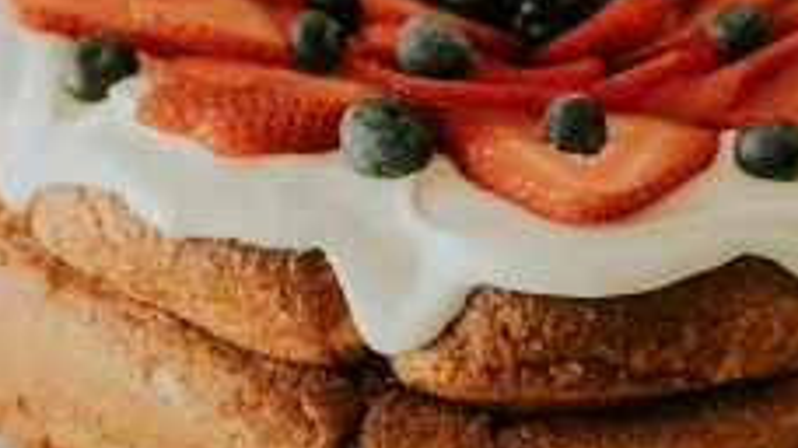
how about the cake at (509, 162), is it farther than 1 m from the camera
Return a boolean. false
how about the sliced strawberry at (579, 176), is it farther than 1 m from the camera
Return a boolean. false
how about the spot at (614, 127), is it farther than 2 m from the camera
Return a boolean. false
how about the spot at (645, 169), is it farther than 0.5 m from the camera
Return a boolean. true
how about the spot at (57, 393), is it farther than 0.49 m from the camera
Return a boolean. true
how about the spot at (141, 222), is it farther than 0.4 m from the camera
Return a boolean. true
